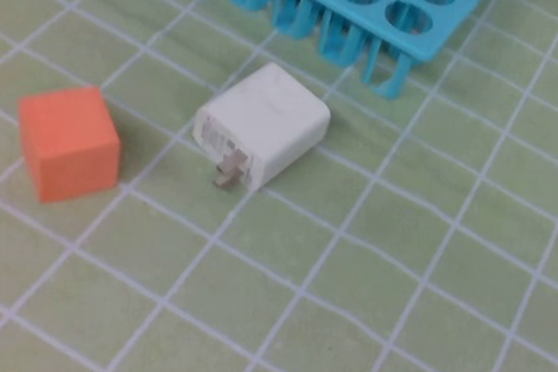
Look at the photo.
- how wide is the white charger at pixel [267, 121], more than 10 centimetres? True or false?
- false
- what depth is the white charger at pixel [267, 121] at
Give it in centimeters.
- about 43.5 centimetres
